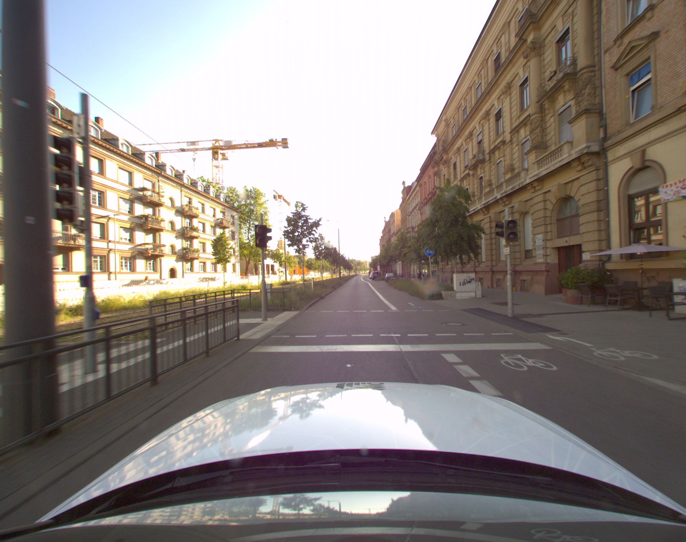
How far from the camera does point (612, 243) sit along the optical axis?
11.3 m

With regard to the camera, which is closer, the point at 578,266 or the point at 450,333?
the point at 450,333

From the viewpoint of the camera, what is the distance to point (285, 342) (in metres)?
6.77

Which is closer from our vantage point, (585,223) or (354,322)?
(354,322)

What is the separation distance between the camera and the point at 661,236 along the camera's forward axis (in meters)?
9.32

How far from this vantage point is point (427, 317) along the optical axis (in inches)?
399

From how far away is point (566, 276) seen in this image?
11466 millimetres

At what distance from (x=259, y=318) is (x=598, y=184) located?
576 inches

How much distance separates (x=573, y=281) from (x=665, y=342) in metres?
6.37

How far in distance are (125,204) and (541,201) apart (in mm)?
39181

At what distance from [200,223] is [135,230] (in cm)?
1432

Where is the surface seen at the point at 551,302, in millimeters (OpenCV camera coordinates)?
(9083, 1356, 12343)

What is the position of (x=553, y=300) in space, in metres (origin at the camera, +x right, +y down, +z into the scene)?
(9.61, 1.32, 12.97)

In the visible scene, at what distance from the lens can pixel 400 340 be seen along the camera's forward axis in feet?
21.8

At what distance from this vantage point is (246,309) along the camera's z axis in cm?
1250

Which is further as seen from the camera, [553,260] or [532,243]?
[532,243]

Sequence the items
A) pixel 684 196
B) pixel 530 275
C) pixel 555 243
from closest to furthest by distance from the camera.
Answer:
pixel 684 196, pixel 555 243, pixel 530 275

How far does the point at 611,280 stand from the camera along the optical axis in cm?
1110

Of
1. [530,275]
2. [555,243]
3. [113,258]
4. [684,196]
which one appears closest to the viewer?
[684,196]

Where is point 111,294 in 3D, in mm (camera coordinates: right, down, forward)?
(-13215, 1343, 17484)

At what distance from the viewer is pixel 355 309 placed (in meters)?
12.6

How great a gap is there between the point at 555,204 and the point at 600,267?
447 centimetres

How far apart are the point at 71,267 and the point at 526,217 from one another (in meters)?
36.6
